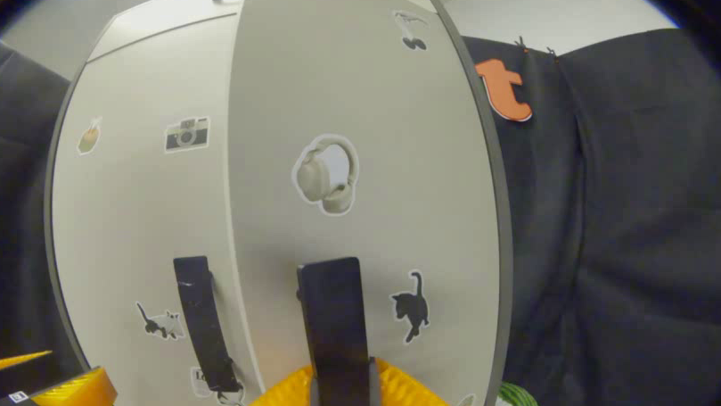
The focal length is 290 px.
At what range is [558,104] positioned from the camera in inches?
29.40

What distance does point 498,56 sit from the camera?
79.1cm

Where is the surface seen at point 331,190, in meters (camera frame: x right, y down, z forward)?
(-0.015, -0.008, 0.151)

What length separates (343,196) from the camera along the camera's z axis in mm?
154

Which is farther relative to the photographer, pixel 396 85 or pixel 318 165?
pixel 396 85

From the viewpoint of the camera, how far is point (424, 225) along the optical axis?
17.8 cm

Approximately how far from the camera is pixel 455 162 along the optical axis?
20.1cm

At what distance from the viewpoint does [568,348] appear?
0.624 m

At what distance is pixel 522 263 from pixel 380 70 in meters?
0.721

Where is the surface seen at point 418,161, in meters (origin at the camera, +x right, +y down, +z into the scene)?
(0.038, -0.031, 0.183)

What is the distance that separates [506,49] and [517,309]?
0.993m

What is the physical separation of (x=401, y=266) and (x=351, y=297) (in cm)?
5.0

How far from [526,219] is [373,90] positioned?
2.309 ft

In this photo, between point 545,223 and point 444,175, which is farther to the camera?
point 545,223

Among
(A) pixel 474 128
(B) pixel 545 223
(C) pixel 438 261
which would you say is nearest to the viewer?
(C) pixel 438 261

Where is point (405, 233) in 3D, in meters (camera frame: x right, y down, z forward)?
(0.027, 0.020, 0.170)

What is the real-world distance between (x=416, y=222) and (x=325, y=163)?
7.0 cm

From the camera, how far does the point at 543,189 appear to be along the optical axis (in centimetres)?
70.5

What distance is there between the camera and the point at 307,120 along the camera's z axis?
0.150 m

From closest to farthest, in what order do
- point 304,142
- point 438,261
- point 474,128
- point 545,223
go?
point 304,142 → point 438,261 → point 474,128 → point 545,223

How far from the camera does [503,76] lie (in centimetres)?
76.4

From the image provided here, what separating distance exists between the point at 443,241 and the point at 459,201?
3.7 cm
